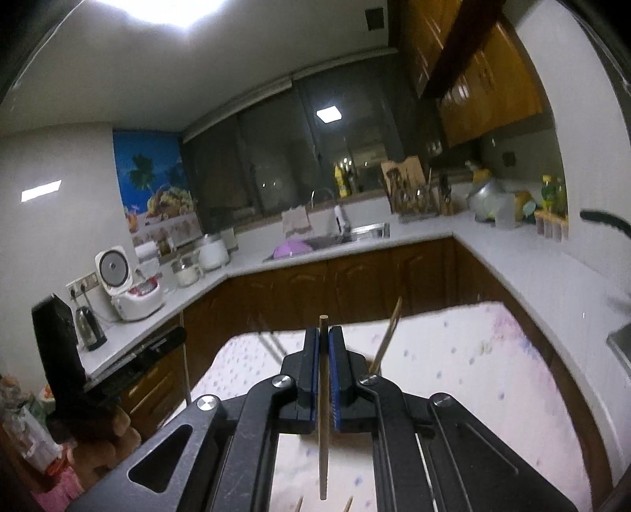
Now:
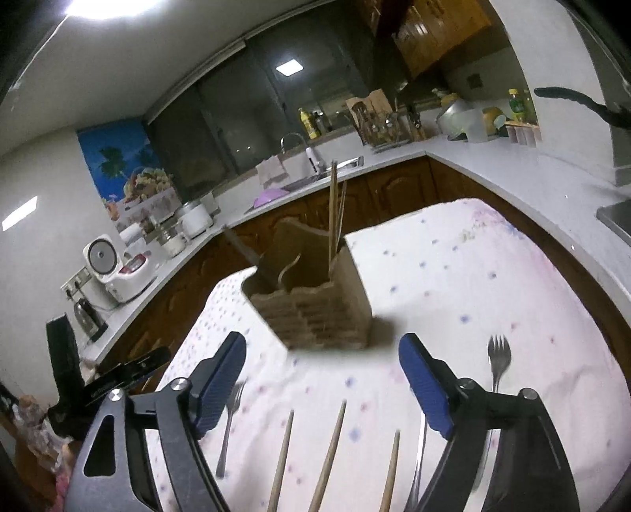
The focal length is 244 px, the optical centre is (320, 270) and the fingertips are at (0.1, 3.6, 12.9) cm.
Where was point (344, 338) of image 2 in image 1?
[356, 438]
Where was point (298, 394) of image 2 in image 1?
[309, 482]
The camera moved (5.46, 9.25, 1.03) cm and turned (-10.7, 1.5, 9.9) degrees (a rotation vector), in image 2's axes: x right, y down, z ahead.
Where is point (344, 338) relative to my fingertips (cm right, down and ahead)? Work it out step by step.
In image 1: (356, 438)
Lens distortion: too large to triangulate
Depth ≈ 32.5 cm
Right of the camera ≈ 3.3 cm
Down from the camera ≈ 9.3 cm
Offset = (right, down, depth) − fingertips = (3.3, 9.3, 32.5) − (0.1, 3.6, 12.9) = (3.2, 5.7, 19.6) cm
Is that point where the fingertips would close? no
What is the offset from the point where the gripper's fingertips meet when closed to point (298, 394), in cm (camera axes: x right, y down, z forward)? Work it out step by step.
In image 1: (309, 482)
Lens distortion: too large to triangulate
Depth ≈ 29.8 cm
Right of the camera ≈ -2.9 cm
Down from the camera ≈ 16.7 cm
Offset = (right, down, depth) − fingertips = (-2.9, 16.7, 29.8) − (0.1, 3.6, 12.9) = (-3.0, 13.1, 16.9) cm
Is that point where the fingertips would close? no
